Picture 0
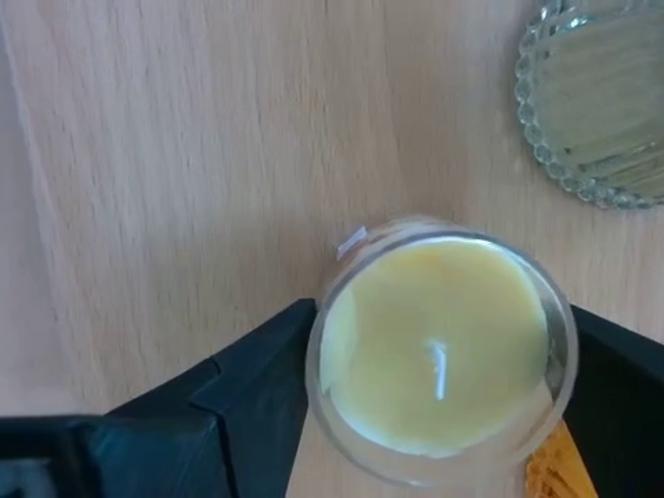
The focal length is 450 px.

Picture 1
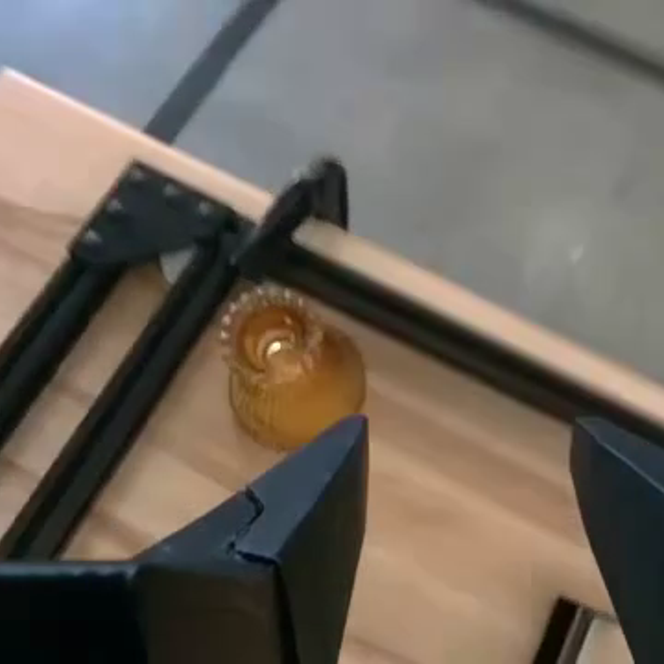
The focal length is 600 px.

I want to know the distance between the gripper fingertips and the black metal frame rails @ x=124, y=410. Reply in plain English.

Right now, the black metal frame rails @ x=124, y=410 is 9.0 inches from the gripper tips.

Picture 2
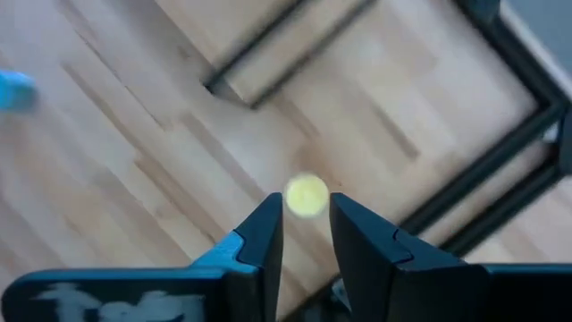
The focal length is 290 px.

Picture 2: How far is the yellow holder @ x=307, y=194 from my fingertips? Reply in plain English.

Distance from the claw tips to the yellow holder @ x=307, y=194 is estimated at 8.6 inches.

